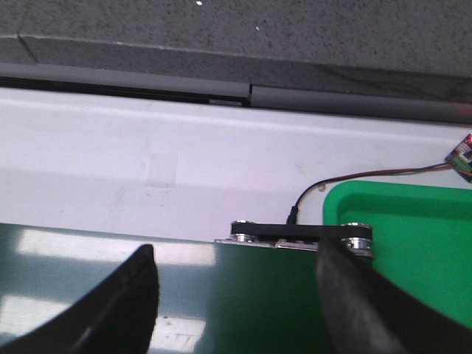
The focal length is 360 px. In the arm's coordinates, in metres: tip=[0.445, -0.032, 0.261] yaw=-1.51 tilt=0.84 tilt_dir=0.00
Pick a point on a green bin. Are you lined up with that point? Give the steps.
Green bin: at (413, 236)
Spot straight below the gripper: (227, 319)
Gap right in the picture ≈ 0.186 m
Gap up in the picture ≈ 0.080 m
Picture right, in the arm's axes = (cos(yaw), sin(yaw)) = (cos(-1.51), sin(-1.51)) = (0.061, -0.998)
Picture up, in the arm's axes = (-sin(yaw), cos(yaw)) = (0.998, 0.061)
Move = gap right · picture right + gap up · picture up = 0.186 · (0.061, -0.998) + 0.080 · (0.998, 0.061) = (0.091, -0.181) m
New position = tip + move = (0.445, -0.032) + (0.091, -0.181) = (0.536, -0.213) m
Distance to move = √(0.091² + (-0.181)²) = 0.203 m
Lined up (within 0.02 m)? 0.203 ≥ 0.02, so no
